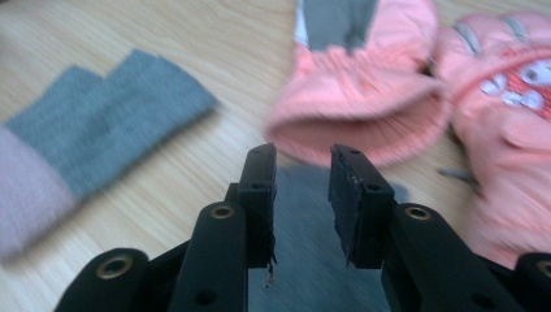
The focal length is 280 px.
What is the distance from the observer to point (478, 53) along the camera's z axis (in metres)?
0.177

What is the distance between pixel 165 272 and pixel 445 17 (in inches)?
11.84

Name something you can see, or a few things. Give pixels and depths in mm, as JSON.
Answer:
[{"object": "pink ski glove", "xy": [364, 98], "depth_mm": 140}]

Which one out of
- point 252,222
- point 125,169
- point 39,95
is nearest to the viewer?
point 252,222

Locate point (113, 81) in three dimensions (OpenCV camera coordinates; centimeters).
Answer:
(-11.5, -5.4, 20.0)

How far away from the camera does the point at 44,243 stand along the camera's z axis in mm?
153

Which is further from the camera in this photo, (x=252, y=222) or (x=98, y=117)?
(x=98, y=117)

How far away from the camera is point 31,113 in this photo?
0.602 feet

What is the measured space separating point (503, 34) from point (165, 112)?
8.86 inches

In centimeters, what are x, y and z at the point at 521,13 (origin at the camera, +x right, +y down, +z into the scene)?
(17.6, -10.2, 19.9)

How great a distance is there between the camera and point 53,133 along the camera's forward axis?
0.173 m

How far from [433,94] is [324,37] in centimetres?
7.9

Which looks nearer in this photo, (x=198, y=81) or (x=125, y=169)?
(x=125, y=169)

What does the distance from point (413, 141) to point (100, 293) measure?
15.3 centimetres

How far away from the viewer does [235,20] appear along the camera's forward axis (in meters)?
0.250

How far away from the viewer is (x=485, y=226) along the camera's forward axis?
12.4 cm

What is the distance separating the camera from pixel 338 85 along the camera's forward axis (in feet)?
0.482

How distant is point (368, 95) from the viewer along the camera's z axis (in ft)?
0.461
